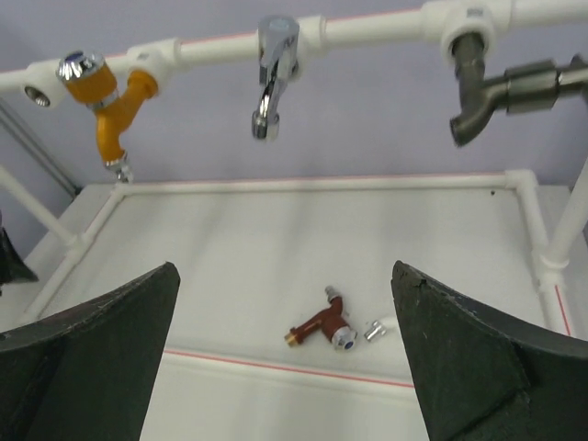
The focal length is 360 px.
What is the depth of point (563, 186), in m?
0.62
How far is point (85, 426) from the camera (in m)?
0.08
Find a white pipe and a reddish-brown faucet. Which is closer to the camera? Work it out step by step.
White pipe: at (9, 181), depth ~ 63.3 cm
Reddish-brown faucet: at (329, 321), depth ~ 52.1 cm
Compare the depths: 52.1 < 63.3
Closer: reddish-brown faucet
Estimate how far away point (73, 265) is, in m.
0.77
